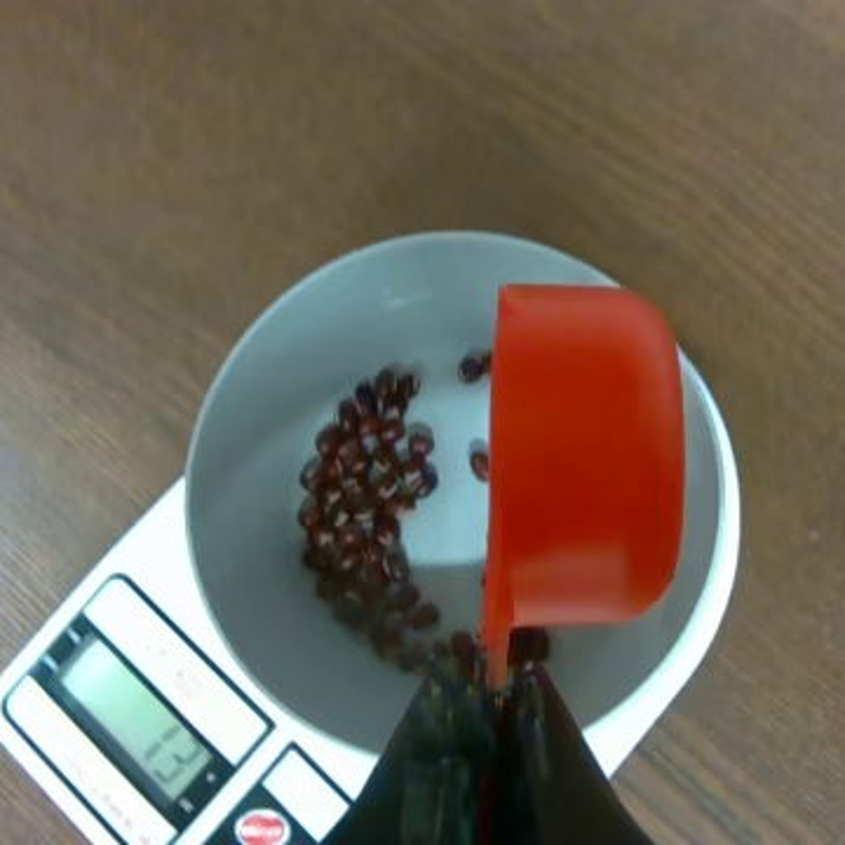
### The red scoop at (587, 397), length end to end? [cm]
4.8 centimeters

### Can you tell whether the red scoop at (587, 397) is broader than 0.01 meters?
yes

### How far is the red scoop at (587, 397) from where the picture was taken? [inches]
3.9 inches

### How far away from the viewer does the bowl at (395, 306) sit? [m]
0.197 meters

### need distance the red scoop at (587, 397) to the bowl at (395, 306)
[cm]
10.8 centimeters

